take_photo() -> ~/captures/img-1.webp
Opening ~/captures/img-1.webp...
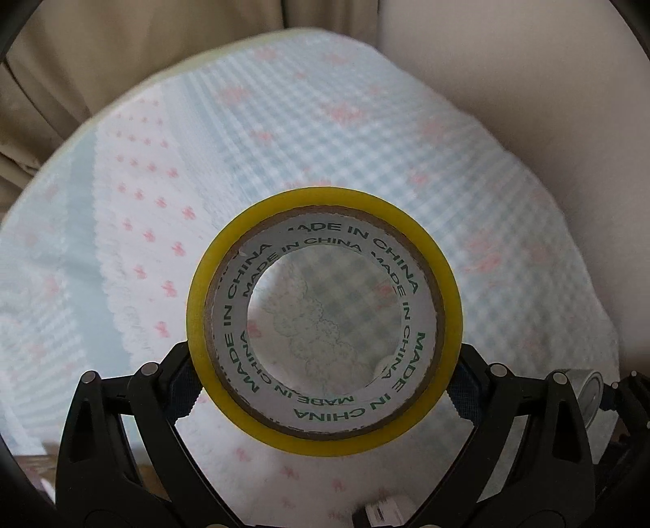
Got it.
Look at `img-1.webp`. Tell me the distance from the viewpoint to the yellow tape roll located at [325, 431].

7.0 cm

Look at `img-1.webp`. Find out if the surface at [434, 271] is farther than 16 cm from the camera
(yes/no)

no

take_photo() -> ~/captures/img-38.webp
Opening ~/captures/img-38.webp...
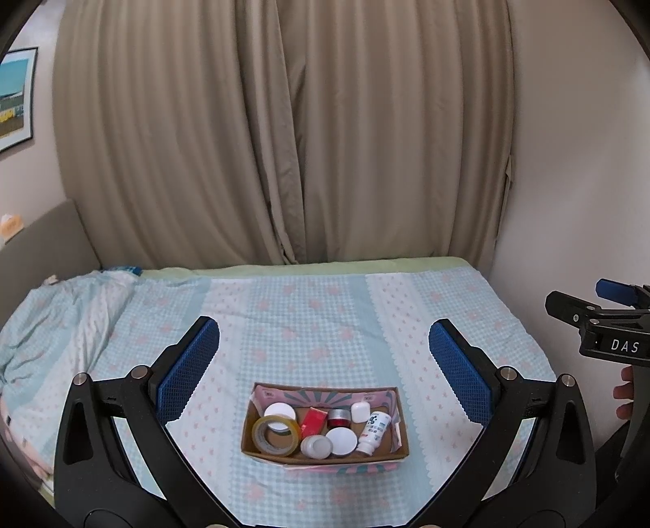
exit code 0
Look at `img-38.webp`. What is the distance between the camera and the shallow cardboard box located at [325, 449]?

37.1 cm

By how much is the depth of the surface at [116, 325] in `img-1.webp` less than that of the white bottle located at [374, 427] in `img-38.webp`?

27.5 cm

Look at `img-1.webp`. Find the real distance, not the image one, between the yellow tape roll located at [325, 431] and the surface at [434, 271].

6.7 cm

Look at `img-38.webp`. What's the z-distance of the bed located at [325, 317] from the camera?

75.9 cm

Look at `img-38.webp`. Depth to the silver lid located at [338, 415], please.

45.8 cm

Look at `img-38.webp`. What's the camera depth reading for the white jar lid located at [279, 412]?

44.4 cm

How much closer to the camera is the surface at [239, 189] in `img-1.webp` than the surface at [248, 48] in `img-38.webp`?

42.6 cm

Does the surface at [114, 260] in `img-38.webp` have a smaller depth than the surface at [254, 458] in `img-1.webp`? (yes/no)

no

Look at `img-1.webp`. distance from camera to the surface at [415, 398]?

7.3 cm

